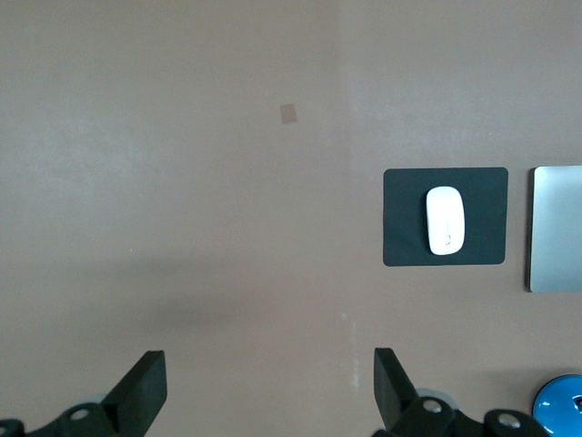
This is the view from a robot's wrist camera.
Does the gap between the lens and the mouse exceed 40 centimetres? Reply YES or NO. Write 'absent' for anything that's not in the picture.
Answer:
YES
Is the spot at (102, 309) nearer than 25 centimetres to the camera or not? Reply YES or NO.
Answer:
NO
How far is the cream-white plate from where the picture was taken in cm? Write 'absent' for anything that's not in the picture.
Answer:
absent
